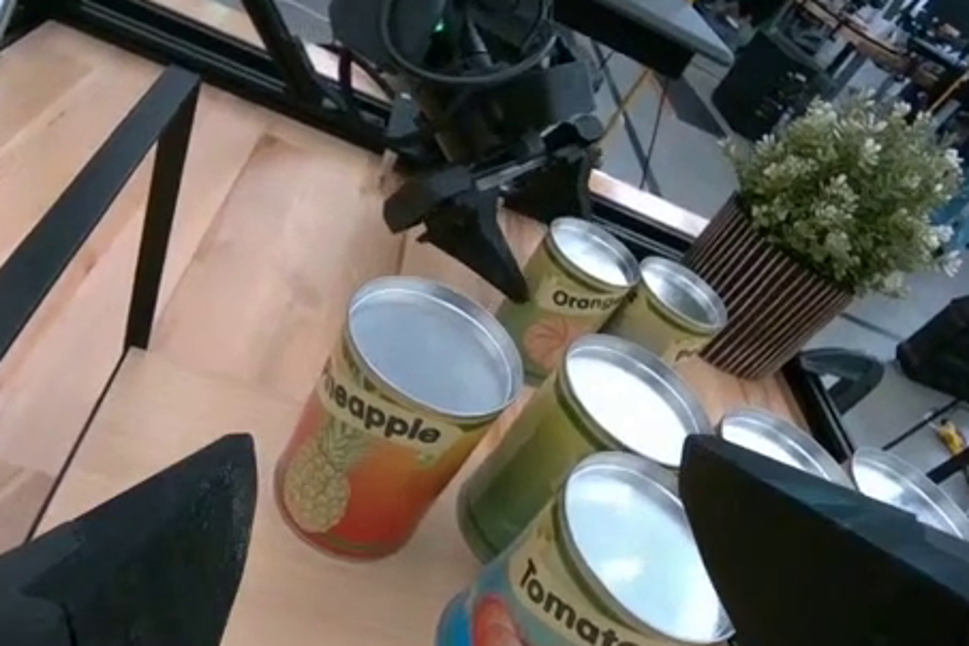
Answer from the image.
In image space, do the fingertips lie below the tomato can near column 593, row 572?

no

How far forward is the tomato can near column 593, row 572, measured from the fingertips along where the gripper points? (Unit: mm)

73 millimetres

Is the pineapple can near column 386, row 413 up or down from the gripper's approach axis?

down

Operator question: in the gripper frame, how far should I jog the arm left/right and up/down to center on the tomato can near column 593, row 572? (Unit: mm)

right 43 millimetres, down 80 millimetres

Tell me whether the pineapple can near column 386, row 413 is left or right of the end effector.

left

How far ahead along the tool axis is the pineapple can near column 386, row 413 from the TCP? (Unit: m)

0.120 metres

